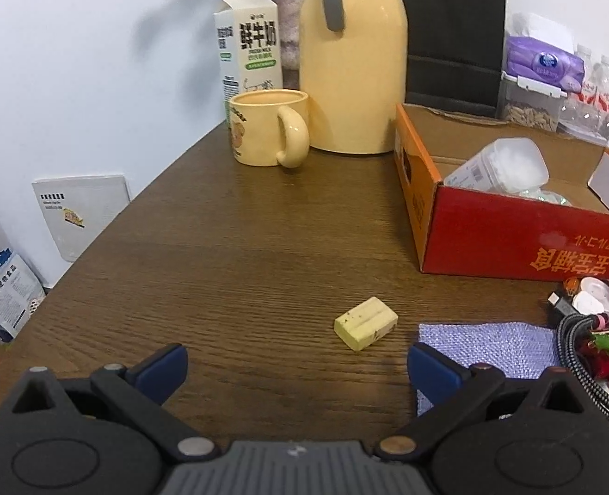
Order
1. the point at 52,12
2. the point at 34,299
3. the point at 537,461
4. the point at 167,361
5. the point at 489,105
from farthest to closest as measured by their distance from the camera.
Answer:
the point at 34,299
the point at 52,12
the point at 489,105
the point at 167,361
the point at 537,461

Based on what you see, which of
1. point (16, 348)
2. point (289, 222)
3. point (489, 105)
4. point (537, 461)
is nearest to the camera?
point (537, 461)

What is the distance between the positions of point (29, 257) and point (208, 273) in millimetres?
1353

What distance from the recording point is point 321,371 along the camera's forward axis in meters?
0.177

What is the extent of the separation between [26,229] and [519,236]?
4.703 feet

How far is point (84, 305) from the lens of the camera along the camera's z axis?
217 mm

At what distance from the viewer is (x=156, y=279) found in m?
0.240

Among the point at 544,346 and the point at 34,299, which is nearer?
the point at 544,346

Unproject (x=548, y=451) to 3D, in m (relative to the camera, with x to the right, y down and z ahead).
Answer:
(0.049, 0.039, 0.046)

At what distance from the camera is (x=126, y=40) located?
0.587 meters

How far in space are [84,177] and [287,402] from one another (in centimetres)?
92.8

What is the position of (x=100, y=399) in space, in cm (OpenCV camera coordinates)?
(-5.6, 4.1, 7.6)

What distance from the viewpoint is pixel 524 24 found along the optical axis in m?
0.407

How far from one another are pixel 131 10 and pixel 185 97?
252 millimetres

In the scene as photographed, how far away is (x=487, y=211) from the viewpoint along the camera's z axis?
0.195 meters

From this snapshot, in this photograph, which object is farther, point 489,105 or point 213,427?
point 489,105

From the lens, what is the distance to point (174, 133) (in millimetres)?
712

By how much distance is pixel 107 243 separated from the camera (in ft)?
0.920

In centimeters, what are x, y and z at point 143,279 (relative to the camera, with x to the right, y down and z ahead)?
(-12.1, 2.3, 24.0)

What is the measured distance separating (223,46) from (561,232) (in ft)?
1.584

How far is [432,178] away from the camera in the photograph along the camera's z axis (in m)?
0.202

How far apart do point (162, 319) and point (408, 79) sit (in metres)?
0.484

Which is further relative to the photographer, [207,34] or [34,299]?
[34,299]
